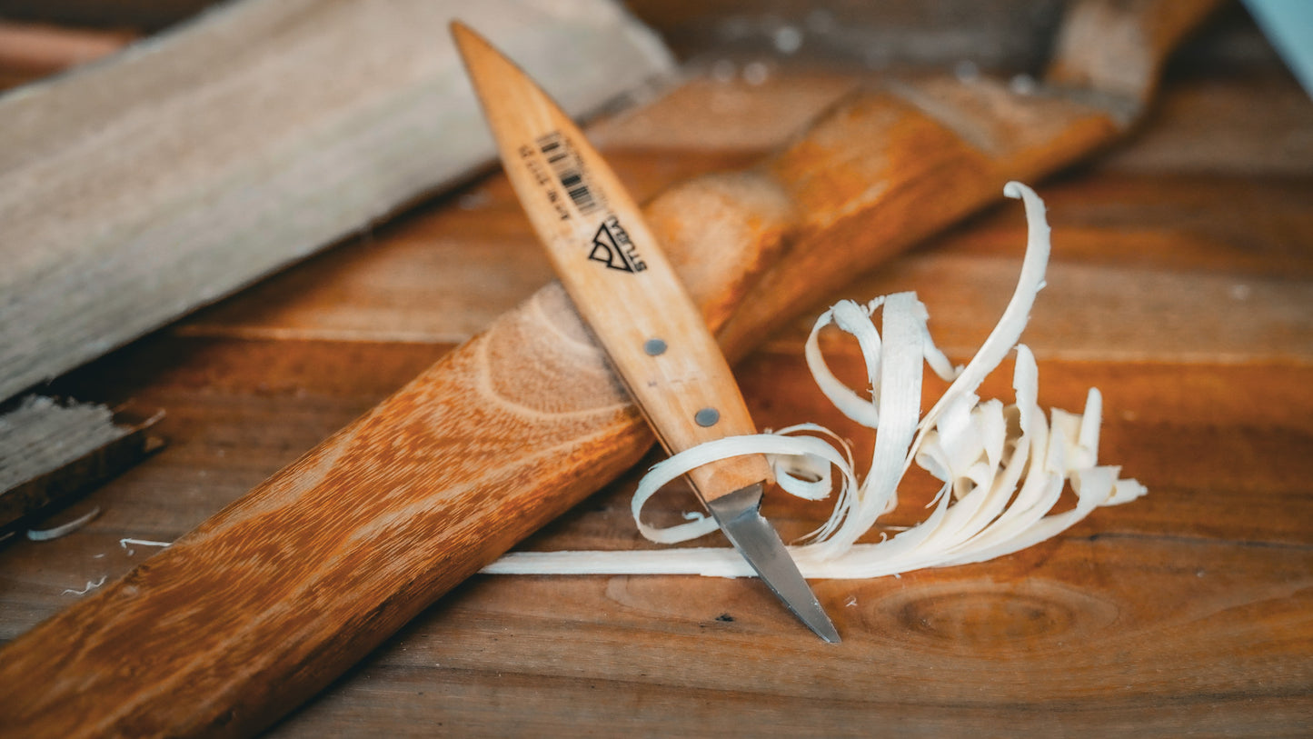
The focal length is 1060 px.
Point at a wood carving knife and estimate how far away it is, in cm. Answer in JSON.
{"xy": [636, 306], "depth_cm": 23.3}
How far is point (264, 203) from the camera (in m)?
0.312
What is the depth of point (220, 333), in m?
0.300
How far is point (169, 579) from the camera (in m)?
0.200
